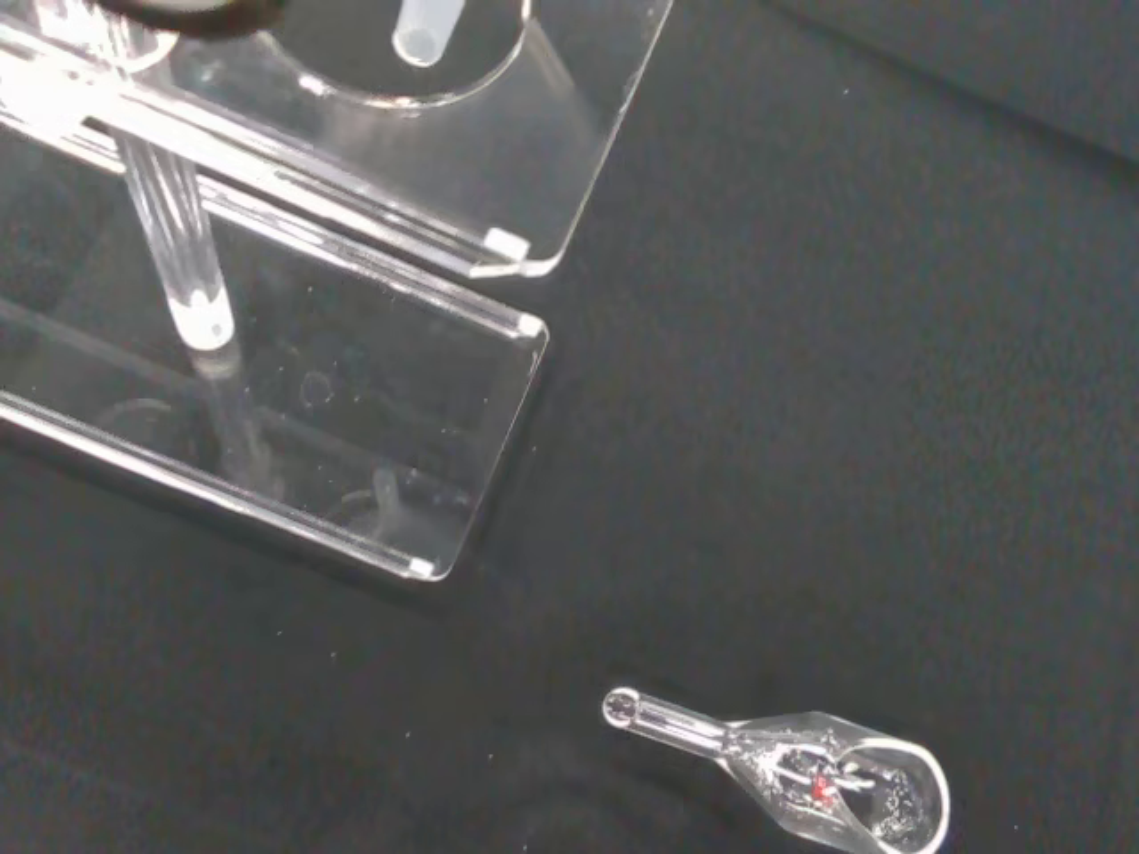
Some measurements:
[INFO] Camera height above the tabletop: 33.3 cm
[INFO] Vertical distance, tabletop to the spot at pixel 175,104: 18.3 cm
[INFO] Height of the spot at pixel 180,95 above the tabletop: 18.5 cm
